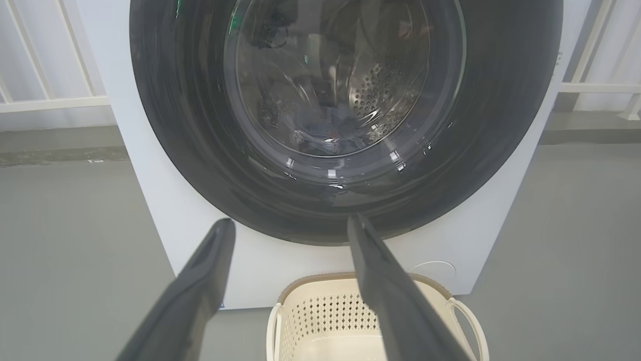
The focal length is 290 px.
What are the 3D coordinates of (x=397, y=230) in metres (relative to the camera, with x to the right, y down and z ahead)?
(0.121, 0.080, 0.465)

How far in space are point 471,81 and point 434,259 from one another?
0.317 metres

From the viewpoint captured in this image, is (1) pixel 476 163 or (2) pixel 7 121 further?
(2) pixel 7 121

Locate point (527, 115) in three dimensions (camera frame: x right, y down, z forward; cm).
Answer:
(25.9, -8.2, 37.7)

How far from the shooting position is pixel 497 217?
1.613 feet

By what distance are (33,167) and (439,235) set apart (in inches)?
50.04

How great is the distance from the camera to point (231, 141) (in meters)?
0.397

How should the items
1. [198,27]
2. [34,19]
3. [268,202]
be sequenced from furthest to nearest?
[34,19], [268,202], [198,27]

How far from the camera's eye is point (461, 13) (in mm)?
354

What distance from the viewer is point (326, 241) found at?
1.564ft

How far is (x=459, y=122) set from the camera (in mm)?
415

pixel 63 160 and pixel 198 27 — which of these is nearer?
pixel 198 27

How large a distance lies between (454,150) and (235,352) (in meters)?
0.509

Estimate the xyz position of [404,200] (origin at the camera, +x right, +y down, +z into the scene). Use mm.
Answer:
(128, 32, 456)

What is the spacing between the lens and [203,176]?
1.307 ft

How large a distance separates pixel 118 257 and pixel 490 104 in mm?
810

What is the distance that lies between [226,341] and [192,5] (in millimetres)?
549

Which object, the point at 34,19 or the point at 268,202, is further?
the point at 34,19

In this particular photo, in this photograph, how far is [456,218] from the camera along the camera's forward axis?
1.627 ft

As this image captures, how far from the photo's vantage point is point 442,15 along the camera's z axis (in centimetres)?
36.4

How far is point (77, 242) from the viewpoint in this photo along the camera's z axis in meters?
0.669

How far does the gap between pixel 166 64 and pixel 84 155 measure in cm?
88.0

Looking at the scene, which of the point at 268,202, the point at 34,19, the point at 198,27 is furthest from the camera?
the point at 34,19
